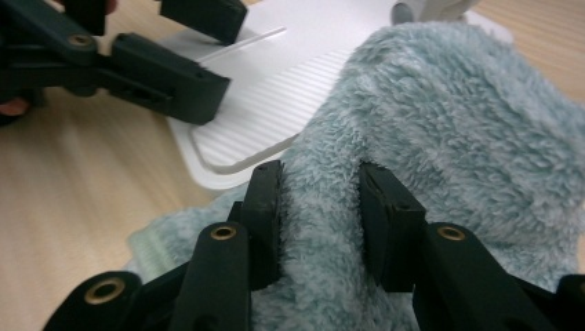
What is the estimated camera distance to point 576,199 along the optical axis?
8.3cm

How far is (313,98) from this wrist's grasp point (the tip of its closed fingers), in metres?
0.047

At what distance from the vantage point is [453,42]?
0.089 meters

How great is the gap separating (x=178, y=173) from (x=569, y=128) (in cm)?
14.2

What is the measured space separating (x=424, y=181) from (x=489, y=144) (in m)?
0.021

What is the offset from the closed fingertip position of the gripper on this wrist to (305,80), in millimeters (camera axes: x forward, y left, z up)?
(33, 2, 50)

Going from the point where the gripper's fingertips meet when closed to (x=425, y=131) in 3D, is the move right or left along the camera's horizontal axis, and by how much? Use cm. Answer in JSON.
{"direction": "right", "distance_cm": 3.2}

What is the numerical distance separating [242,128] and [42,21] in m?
0.073

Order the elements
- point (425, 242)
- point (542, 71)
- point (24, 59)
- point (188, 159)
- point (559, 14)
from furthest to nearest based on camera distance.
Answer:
point (559, 14), point (542, 71), point (188, 159), point (24, 59), point (425, 242)

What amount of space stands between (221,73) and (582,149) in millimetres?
143

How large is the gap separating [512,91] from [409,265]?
0.188ft

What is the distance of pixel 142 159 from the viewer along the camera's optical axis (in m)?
0.147

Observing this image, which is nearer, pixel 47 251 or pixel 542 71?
pixel 47 251

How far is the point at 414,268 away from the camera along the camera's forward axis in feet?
0.227

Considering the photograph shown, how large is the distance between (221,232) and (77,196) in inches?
4.50

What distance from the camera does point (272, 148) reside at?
0.126 m

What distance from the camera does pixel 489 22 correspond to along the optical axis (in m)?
0.182

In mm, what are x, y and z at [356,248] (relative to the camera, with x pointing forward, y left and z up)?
(76, -17, -21)

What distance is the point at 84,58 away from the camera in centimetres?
9.1

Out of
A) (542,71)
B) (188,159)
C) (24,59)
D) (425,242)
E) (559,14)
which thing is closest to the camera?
(425,242)

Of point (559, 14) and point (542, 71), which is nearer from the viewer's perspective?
point (542, 71)

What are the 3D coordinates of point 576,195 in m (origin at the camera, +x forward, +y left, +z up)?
(0.083, -0.079, -0.008)

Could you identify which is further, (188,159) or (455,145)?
(188,159)

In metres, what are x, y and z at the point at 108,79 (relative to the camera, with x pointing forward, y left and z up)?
(0.096, 0.059, 0.028)

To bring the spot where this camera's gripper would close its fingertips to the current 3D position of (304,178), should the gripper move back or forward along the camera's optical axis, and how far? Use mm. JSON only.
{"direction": "back", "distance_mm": 27}

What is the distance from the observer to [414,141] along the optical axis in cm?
9.1

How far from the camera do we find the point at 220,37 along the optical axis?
0.534 feet
